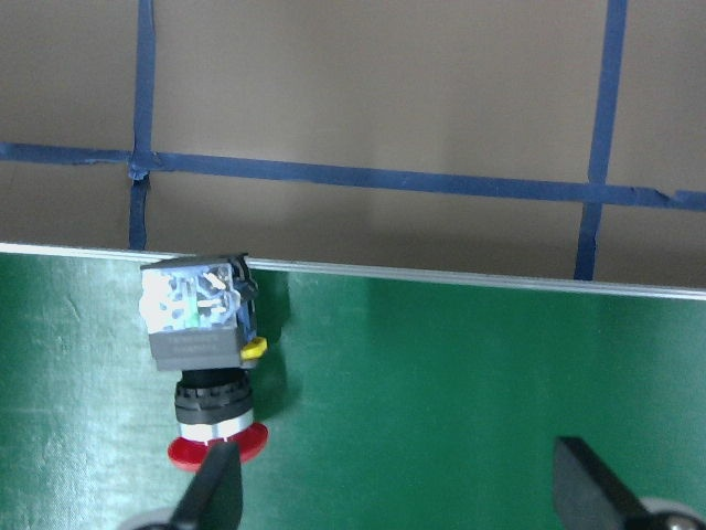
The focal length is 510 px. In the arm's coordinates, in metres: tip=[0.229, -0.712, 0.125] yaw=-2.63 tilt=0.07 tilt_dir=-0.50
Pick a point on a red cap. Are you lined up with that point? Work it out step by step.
Red cap: at (252, 442)
Spot straight below the gripper: (389, 398)
Offset right in the image ≈ -0.055 m
Offset up in the image ≈ -0.013 m
Image right, in the arm's axes = (cos(yaw), sin(yaw)) = (cos(-2.63), sin(-2.63)) = (-0.872, -0.490)
Image up, in the arm's axes = (-sin(yaw), cos(yaw)) = (0.490, -0.872)
Move = offset right × image right + offset up × image up = -0.055 × (-0.872, -0.490) + (-0.013) × (0.490, -0.872) = (0.042, 0.038) m
Goal = tip + move = (0.229, -0.712) + (0.042, 0.038) = (0.271, -0.674) m
Length of the move = √(0.042² + 0.038²) = 0.057 m
Lined up (within 0.02 m)? 0.057 ≥ 0.02, so no
